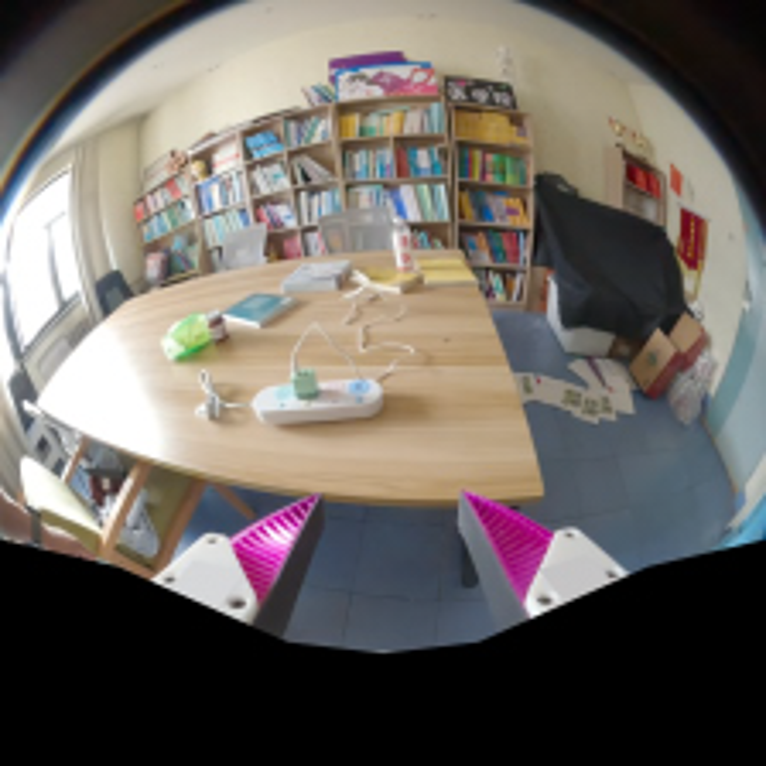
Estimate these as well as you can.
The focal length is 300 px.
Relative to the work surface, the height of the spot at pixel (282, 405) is four centimetres.
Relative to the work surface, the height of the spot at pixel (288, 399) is four centimetres.
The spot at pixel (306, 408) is four centimetres above the work surface.
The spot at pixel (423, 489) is zero centimetres above the work surface.
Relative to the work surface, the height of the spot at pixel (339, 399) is three centimetres.
